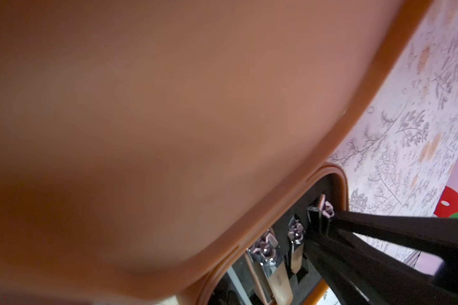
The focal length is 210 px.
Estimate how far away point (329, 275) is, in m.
0.12
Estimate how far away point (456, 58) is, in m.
0.22
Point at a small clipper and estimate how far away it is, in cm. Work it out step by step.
Pixel: (296, 229)
Opposite edges: (293, 272), (297, 216)
Apparent size = √((297 − 293)² + (272 − 216)²) = 56 px
Physical size ≈ 3.2 cm
Depth = focal length × physical size ÷ apparent size = 210 × 3.2 ÷ 56 = 12.0 cm
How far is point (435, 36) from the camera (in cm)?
17.3
